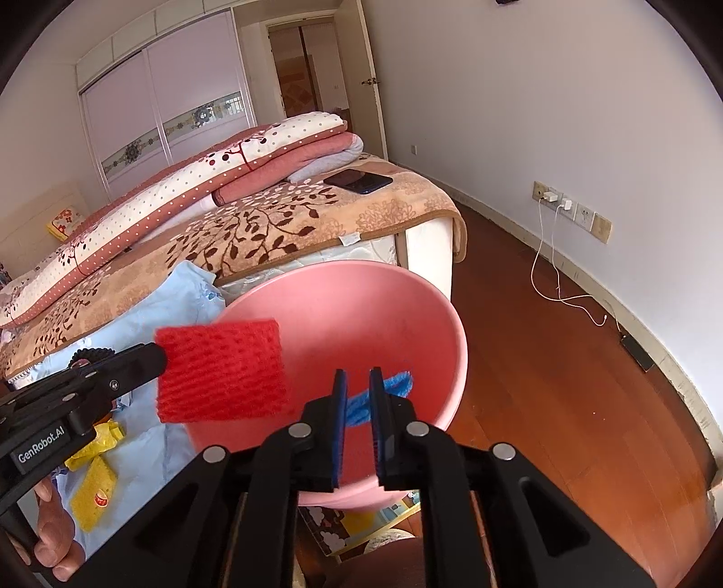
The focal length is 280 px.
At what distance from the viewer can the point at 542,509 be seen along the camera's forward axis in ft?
0.154

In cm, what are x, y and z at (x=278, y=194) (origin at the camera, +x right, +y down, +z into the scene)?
(-18.0, -25.2, 56.7)

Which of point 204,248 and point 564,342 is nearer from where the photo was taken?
point 204,248

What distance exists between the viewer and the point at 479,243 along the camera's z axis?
1.235m

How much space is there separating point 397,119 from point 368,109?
19.51 inches

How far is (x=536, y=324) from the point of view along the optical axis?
0.803 m

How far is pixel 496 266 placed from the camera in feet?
3.527

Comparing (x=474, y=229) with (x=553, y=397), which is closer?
(x=553, y=397)

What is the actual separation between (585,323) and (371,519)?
0.944 metres

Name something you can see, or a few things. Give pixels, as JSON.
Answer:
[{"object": "blue foam net", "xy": [393, 387]}]

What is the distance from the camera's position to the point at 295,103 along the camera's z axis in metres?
2.714

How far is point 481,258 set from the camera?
3.712 ft

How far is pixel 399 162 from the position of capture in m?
2.314

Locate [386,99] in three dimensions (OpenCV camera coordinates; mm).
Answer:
(242, -1856, 1980)

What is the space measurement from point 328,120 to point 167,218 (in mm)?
461

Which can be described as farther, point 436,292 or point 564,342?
point 564,342

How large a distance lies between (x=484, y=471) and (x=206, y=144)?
283.3 cm

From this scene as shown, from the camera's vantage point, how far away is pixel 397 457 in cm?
7.4
